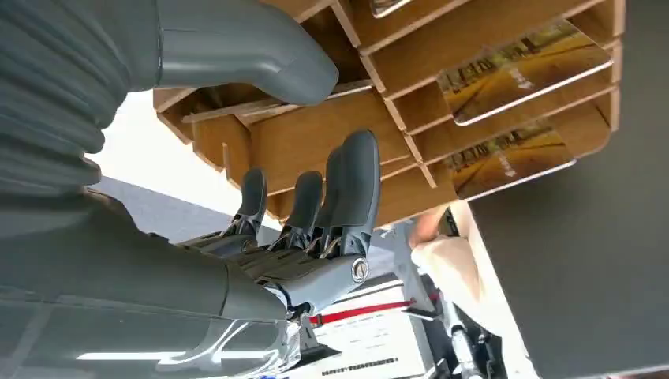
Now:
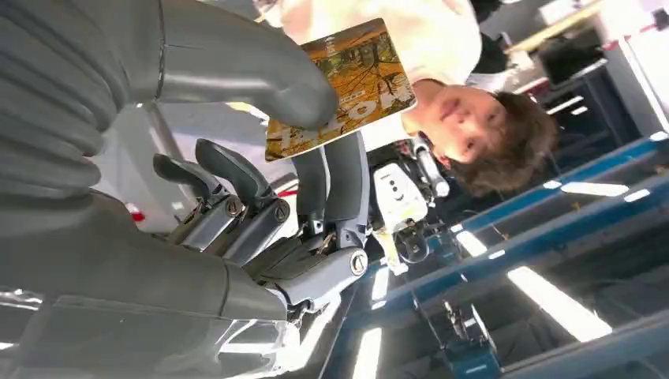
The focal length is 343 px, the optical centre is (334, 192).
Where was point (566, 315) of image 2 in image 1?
out of view
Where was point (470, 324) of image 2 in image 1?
out of view
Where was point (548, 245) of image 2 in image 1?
out of view
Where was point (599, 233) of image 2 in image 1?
out of view
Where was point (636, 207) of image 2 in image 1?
out of view
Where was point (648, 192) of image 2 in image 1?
out of view
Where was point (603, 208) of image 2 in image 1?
out of view
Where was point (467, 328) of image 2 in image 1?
out of view
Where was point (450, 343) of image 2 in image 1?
out of view
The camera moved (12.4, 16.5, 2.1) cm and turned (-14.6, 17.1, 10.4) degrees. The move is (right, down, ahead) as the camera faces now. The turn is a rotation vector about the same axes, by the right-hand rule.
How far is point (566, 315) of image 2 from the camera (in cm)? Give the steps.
Match in image 1: out of view, so can't triangulate
Estimated depth: about 233.7 cm
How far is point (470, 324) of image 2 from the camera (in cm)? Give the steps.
Match in image 1: out of view, so can't triangulate
Estimated depth: about 194.1 cm
